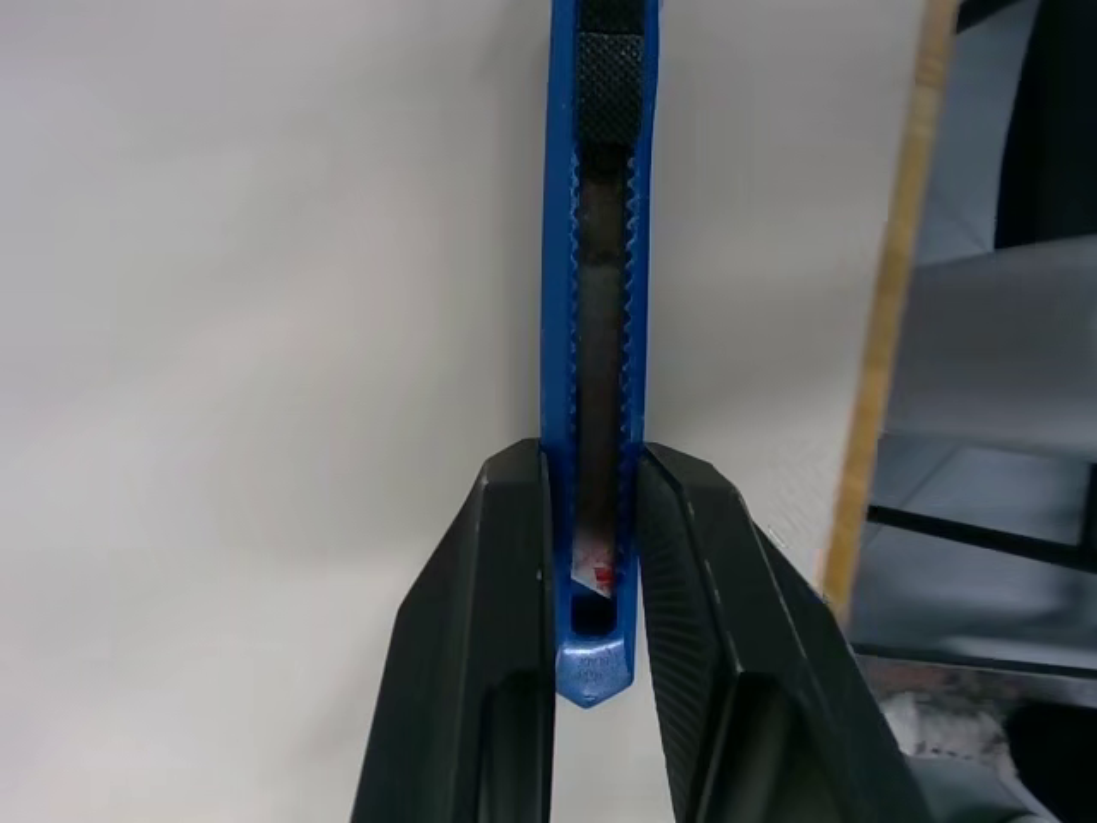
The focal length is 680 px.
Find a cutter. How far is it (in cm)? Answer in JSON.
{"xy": [597, 326], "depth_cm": 9.2}
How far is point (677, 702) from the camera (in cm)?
7.3
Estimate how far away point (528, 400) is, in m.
0.100
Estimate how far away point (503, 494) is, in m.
0.075
